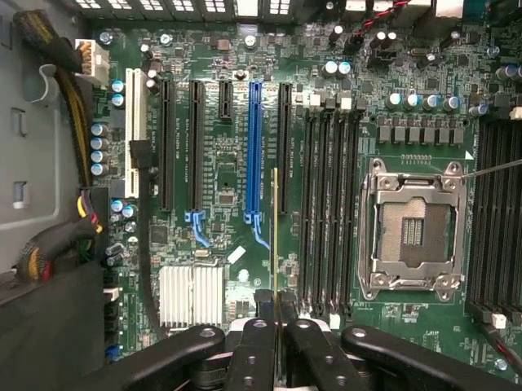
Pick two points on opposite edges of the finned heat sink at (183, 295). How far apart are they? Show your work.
Real size ≈ 4.5 cm
Endpoints: (161, 296), (224, 295)
Size in pixels = √((224 - 161)² + (296 - 295)²) = 63 px
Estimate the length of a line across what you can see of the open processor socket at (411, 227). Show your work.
Real size ≈ 8.3 cm
Endpoints: (409, 289), (414, 174)
Size in pixels = √((414 - 409)² + (289 - 174)²) = 115 px
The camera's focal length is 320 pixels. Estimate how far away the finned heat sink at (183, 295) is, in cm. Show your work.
Depth = focal length · real size / size in pixels = 320 · 4.5 / 63 = 22.9 cm
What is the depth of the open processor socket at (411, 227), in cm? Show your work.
Depth = focal length · real size / size in pixels = 320 · 8.3 / 115 = 23.1 cm
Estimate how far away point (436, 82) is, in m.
0.225
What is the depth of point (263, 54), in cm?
22.4
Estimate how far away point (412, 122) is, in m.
0.227
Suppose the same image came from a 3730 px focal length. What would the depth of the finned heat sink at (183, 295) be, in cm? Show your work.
Depth = focal length · real size / size in pixels = 3730 · 4.5 / 63 = 266.4 cm
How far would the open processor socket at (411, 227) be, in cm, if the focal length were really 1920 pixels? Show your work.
Depth = focal length · real size / size in pixels = 1920 · 8.3 / 115 = 138.6 cm
